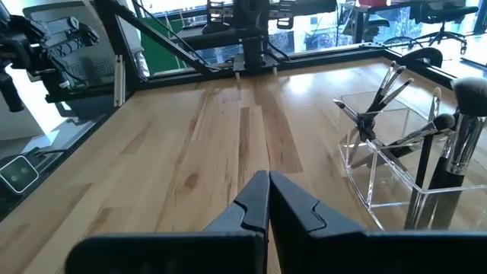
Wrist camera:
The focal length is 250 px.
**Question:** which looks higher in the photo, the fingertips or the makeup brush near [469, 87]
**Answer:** the makeup brush near [469, 87]

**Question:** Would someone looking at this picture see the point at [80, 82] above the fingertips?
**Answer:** yes

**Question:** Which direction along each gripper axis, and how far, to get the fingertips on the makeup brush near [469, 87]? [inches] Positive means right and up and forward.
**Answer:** 5.7, 1.1, 3.1

